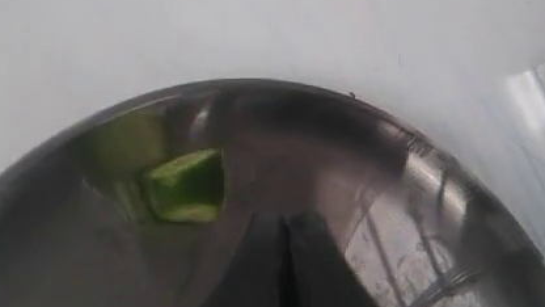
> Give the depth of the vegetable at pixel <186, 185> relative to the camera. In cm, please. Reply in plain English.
In this image, the depth of the vegetable at pixel <186, 185> is roughly 22.6 centimetres.
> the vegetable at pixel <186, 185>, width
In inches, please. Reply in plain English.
Width-wise, the vegetable at pixel <186, 185> comes in at 1.1 inches.
